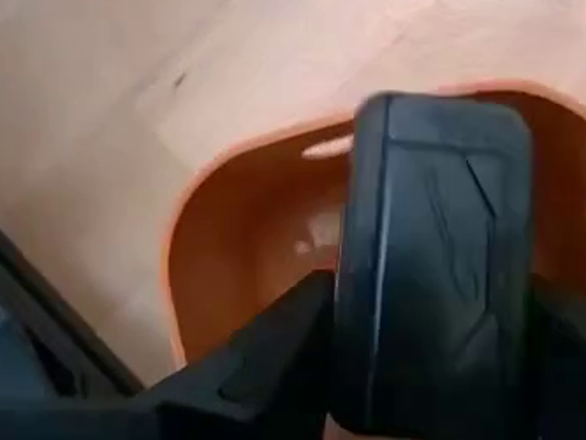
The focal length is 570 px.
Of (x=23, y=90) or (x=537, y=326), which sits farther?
(x=23, y=90)

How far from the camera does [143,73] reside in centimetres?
19.3

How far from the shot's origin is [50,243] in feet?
0.651

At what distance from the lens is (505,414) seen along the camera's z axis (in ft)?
0.258

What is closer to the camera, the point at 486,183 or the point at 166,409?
the point at 166,409

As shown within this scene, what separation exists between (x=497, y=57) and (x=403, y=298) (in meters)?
0.123

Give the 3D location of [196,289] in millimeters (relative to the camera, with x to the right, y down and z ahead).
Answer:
(-22, 16, 137)

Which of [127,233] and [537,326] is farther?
[127,233]

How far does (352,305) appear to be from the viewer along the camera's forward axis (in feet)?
0.271

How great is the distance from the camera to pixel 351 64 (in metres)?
0.182

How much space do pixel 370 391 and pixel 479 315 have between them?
19 millimetres

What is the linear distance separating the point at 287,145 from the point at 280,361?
6.7 cm

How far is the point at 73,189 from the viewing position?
197 mm

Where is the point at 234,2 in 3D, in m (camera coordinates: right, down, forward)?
(-0.019, -0.071, 0.188)

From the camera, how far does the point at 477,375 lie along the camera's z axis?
0.259ft

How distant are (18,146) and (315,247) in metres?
0.105

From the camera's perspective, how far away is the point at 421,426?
0.260 feet
